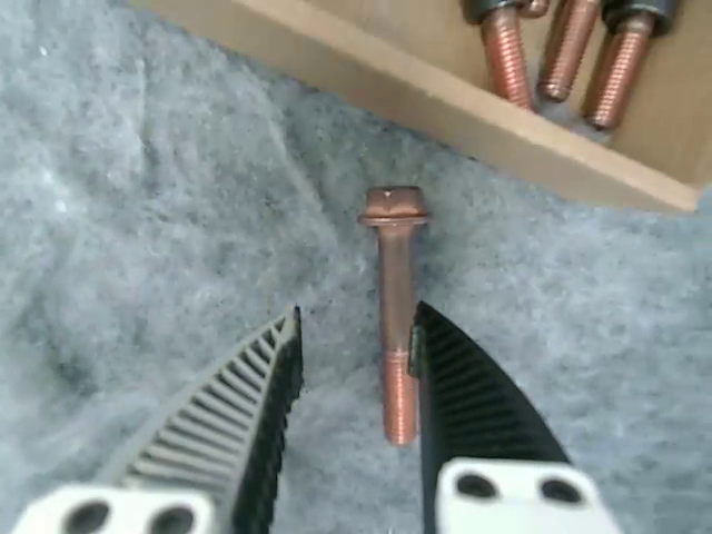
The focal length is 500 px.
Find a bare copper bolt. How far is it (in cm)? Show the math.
Pixel: (395, 316)
Endpoints: (393, 186), (393, 444)
Size in the image = 444 - 186 = 258 px
Real size: about 7.4 cm
Depth = focal length * real size / size in the image = 500 * 7.4 / 258 = 14.3 cm
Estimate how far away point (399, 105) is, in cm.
12.8
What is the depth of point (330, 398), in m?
0.147
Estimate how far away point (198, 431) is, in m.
0.091
